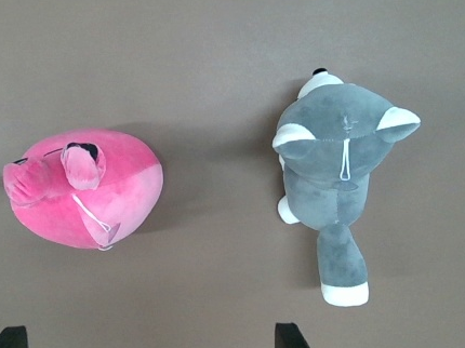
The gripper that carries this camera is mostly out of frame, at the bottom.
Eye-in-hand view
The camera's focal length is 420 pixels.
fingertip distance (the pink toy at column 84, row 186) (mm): 283
